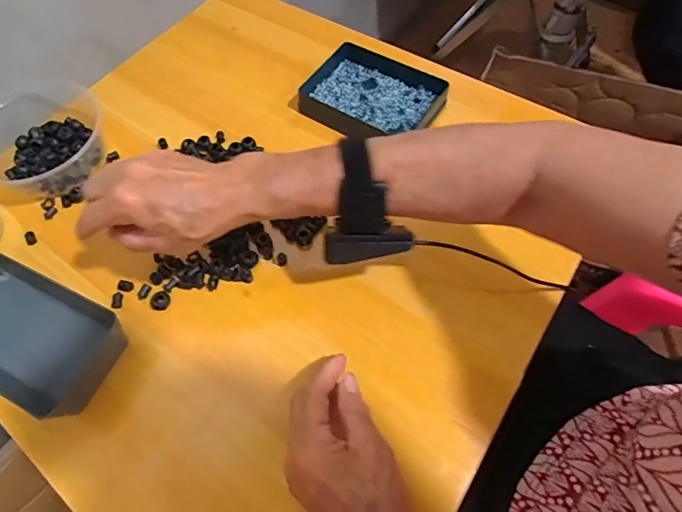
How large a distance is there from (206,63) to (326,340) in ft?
1.35

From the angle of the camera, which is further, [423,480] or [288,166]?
[423,480]

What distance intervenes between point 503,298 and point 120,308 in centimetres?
35.7

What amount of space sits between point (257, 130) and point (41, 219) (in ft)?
0.85

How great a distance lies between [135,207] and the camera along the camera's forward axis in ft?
0.99

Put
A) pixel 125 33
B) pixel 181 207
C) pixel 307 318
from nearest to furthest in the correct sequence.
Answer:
pixel 181 207, pixel 307 318, pixel 125 33

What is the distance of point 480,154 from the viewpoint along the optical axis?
298 millimetres

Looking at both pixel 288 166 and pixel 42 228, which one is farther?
pixel 42 228

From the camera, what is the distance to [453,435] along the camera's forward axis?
1.225 ft

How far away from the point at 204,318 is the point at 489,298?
0.26 meters

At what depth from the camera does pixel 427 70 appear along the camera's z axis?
21.36 inches

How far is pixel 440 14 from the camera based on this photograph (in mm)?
1660

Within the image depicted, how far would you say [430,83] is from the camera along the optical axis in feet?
1.71

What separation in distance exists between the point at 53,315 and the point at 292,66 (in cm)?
39.9

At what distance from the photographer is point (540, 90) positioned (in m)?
0.94

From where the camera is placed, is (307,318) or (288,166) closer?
(288,166)

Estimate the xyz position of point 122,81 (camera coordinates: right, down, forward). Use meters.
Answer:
(-0.286, -0.228, 0.537)

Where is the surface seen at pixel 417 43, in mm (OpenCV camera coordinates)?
(314, -887, 1814)

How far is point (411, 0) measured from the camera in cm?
160.0

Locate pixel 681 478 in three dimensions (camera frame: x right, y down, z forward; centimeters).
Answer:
(19.2, 12.5, 28.7)

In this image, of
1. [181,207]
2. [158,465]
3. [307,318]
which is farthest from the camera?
[307,318]

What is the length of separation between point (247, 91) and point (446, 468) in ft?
1.51

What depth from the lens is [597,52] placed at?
1.27 meters
